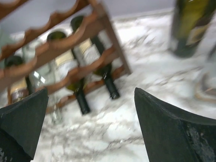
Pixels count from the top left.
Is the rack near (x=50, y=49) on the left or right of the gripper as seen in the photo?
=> left
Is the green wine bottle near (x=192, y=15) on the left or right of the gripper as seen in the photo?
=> right
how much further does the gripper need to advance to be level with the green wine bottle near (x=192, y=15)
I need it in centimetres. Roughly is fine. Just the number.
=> 16
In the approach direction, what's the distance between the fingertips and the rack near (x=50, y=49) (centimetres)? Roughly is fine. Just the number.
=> 11
